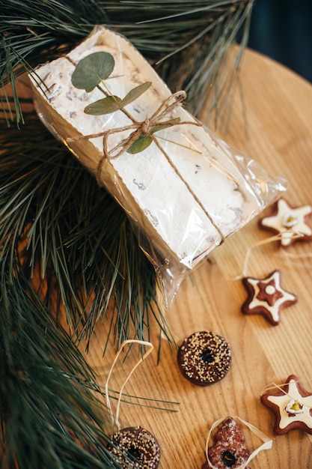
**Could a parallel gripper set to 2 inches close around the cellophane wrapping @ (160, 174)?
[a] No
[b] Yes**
[a] No

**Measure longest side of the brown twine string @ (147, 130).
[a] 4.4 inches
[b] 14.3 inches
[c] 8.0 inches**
[c] 8.0 inches

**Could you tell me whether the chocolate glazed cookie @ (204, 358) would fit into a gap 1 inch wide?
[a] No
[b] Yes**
[a] No

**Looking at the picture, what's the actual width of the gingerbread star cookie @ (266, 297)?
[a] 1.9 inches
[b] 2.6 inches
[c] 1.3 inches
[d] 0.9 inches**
[a] 1.9 inches

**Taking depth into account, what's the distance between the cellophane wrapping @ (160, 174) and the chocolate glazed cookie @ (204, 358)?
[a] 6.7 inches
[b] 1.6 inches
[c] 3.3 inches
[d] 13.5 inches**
[a] 6.7 inches

